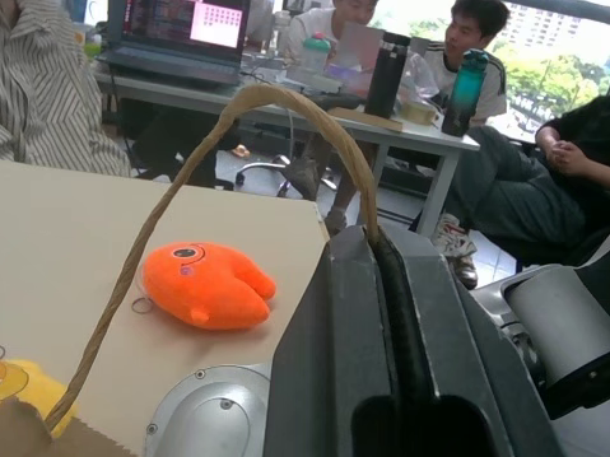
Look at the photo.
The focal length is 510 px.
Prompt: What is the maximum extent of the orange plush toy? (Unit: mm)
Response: 118 mm

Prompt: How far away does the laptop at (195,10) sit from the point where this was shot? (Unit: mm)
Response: 1382 mm

